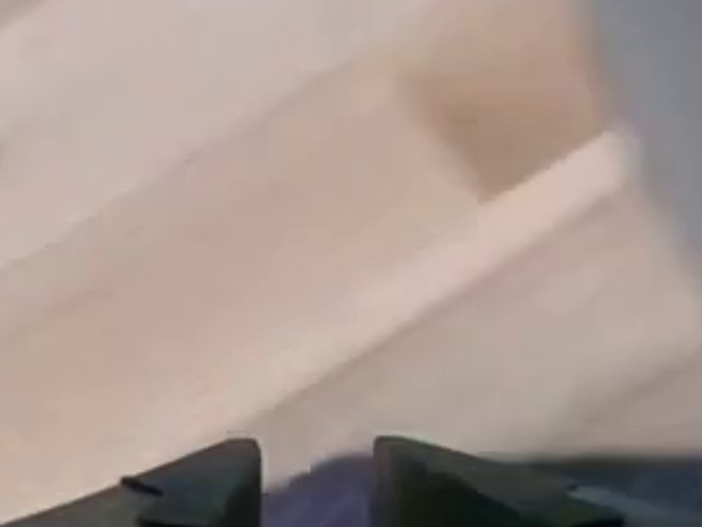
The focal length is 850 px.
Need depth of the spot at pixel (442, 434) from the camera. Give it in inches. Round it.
6
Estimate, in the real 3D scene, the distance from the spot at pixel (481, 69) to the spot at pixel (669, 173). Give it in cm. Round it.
5
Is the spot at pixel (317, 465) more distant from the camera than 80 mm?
yes
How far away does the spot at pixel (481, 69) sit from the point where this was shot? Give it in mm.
195
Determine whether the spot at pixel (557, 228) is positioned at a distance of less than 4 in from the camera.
no
